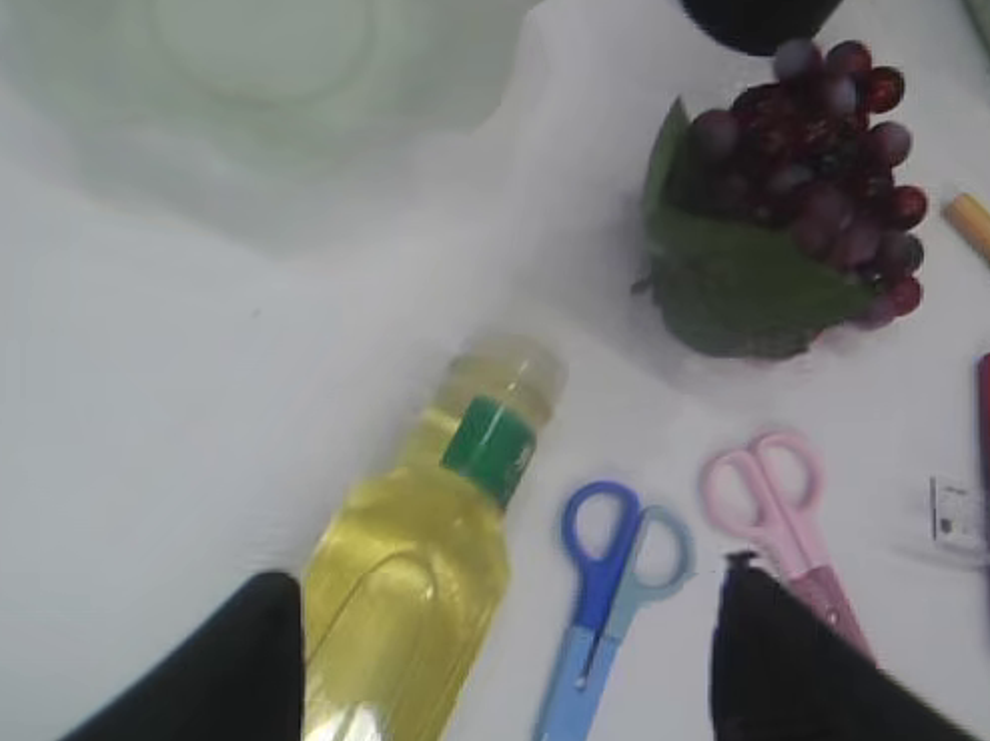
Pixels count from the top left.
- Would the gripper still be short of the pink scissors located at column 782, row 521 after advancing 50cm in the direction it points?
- no
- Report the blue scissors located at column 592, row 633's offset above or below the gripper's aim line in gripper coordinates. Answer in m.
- down: 0.136m
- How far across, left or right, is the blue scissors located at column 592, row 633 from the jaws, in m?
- right: 0.032m
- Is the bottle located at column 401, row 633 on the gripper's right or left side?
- left
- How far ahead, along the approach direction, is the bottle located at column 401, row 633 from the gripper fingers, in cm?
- about 13.6cm
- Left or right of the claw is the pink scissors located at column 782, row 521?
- right
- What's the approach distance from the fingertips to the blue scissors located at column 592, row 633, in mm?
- about 192mm
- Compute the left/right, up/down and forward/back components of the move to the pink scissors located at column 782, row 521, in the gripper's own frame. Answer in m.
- right: 0.108m, down: 0.114m, forward: 0.234m
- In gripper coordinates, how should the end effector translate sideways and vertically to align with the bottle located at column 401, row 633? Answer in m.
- left: 0.029m, down: 0.097m
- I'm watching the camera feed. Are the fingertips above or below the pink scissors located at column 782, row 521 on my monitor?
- below
